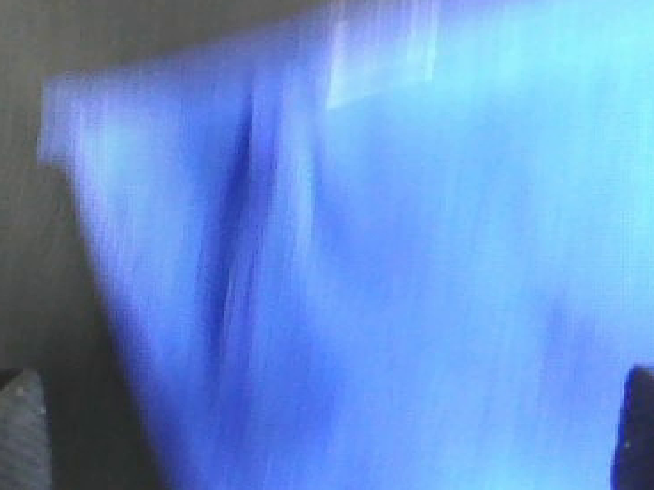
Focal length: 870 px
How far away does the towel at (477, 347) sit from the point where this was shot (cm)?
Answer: Looks like 18.2 centimetres.
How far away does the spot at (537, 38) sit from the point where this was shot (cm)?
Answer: Looks like 19.0 centimetres.
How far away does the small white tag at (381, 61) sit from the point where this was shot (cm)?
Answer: Looks like 18.7 centimetres.
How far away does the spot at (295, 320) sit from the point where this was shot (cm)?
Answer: Looks like 18.1 centimetres.
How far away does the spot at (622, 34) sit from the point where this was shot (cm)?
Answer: Looks like 19.1 centimetres.
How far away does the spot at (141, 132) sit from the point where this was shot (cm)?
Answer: Looks like 18.3 centimetres.
